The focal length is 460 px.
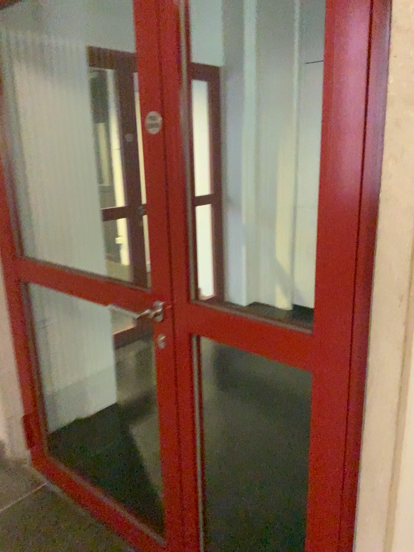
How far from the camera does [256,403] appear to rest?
9.20ft

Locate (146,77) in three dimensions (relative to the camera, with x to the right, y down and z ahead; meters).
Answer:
(-0.16, -0.51, 1.22)

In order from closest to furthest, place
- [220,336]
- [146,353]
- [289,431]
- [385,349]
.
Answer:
[385,349] < [220,336] < [289,431] < [146,353]

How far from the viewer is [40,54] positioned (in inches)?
86.4

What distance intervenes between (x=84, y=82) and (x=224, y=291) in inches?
104

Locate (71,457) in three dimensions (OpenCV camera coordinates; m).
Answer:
(-0.70, 0.96, 2.36)

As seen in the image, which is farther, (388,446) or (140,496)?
(140,496)

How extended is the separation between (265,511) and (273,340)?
123cm

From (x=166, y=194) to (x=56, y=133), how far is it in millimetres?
1348

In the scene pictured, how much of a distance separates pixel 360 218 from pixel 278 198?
327 cm

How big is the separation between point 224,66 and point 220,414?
2921 millimetres

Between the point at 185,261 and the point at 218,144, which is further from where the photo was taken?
the point at 218,144

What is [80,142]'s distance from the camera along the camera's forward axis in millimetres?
2420

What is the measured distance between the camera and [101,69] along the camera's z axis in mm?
2664

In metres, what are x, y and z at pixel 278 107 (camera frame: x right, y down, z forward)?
(0.62, -1.39, 3.93)

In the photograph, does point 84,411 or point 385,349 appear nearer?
point 385,349

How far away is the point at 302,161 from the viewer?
3.92 metres

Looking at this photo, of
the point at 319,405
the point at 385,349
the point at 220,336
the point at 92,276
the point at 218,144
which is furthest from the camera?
the point at 218,144

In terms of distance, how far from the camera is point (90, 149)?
2477 millimetres

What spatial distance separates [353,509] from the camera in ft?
3.41

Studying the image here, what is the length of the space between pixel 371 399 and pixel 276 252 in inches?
135

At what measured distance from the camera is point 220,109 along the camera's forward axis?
411 cm

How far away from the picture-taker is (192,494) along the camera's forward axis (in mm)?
1574
